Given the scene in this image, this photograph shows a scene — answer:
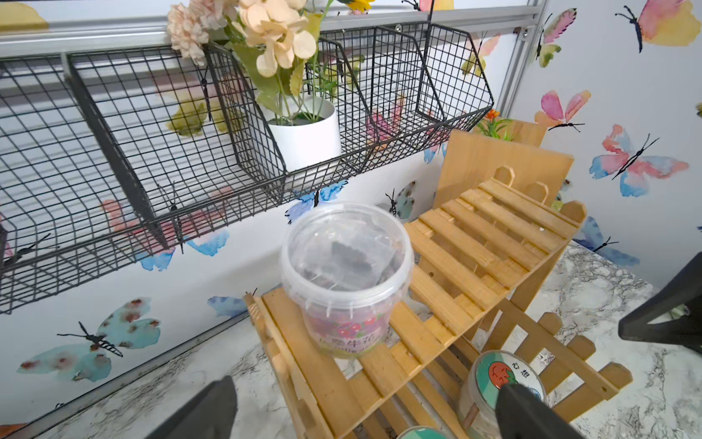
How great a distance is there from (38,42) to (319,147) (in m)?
0.228

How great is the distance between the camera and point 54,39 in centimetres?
24.8

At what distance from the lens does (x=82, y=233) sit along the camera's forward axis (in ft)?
1.084

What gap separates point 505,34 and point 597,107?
25.8 cm

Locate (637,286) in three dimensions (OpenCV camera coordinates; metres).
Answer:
(0.607, 0.132, 0.555)

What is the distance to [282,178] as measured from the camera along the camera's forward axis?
25.4 centimetres

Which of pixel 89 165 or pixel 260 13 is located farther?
pixel 89 165

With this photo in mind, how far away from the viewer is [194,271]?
0.438m

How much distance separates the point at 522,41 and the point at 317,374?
835 millimetres

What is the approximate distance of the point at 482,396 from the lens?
30.2cm

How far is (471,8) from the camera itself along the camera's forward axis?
21.22 inches

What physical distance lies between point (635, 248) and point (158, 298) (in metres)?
0.973

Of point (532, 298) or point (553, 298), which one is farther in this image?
point (553, 298)

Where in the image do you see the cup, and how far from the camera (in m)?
[346,280], 0.128 m

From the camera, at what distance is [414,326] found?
18.3 centimetres

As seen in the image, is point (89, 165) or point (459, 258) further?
point (89, 165)

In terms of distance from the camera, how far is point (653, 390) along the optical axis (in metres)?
0.404

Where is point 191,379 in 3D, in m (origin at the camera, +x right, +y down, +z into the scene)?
(-0.240, 0.228, 0.425)
